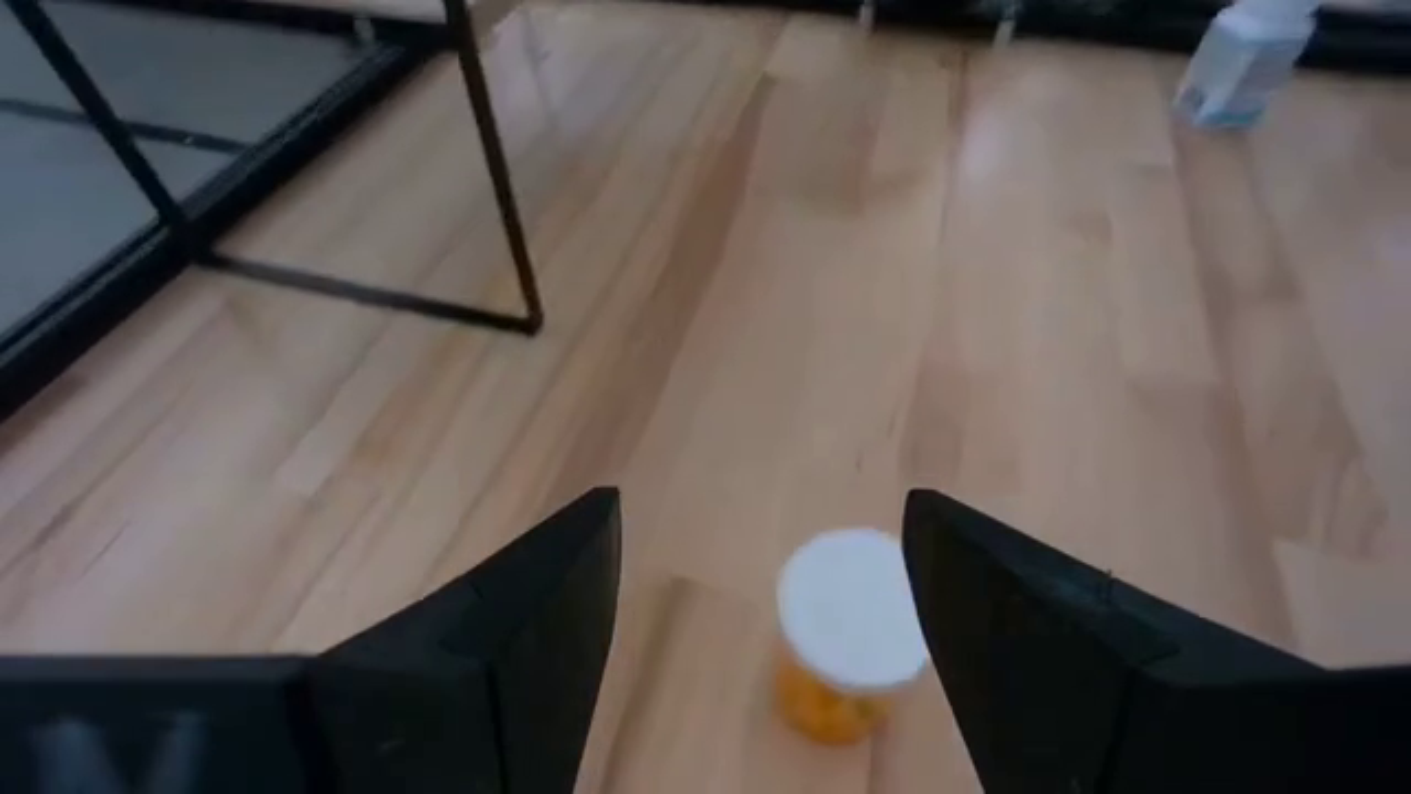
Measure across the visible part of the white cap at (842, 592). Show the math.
Real size ≈ 4.4 cm
Opposite edges: (827, 532), (868, 694)
Size in pixels = √((868 - 827)² + (694 - 532)²) = 167 px
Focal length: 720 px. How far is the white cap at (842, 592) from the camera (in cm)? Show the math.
Depth = focal length · real size / size in pixels = 720 · 4.4 / 167 = 19.0 cm
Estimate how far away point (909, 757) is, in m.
0.23
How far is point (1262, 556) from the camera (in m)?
0.27
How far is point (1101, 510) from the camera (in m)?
0.28
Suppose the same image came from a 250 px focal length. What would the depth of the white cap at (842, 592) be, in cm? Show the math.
Depth = focal length · real size / size in pixels = 250 · 4.4 / 167 = 6.6 cm
